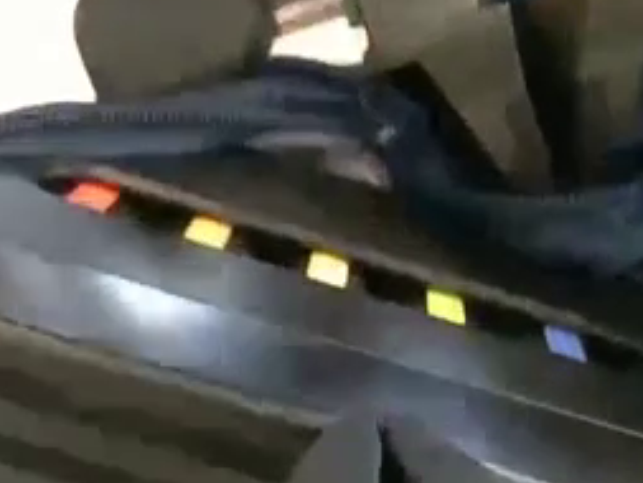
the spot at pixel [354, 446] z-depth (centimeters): 9.1
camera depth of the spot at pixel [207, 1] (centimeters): 16.8
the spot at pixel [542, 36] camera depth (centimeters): 17.8
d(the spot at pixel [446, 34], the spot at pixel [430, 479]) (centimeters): 10.6
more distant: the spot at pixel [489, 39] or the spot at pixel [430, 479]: spot at pixel [489, 39]
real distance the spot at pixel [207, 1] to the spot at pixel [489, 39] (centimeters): 5.6
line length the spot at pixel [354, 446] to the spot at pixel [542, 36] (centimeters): 11.7
